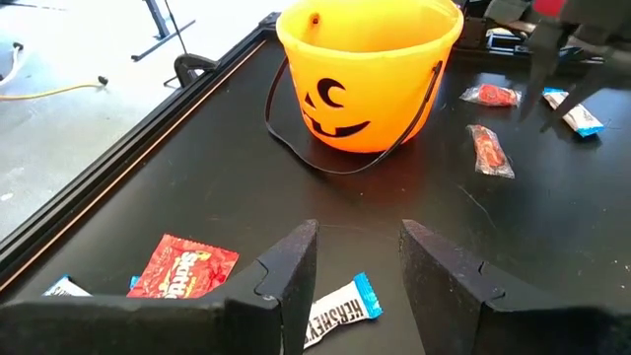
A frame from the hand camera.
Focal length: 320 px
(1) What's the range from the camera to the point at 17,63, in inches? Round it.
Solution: 101 inches.
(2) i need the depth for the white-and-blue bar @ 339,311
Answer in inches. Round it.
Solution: 10 inches.
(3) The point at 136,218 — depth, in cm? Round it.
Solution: 33 centimetres.
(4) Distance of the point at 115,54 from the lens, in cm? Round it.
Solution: 256 centimetres.
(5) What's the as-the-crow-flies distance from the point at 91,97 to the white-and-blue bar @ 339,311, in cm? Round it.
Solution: 256 centimetres.
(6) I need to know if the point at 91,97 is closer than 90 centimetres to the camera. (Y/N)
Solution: N.
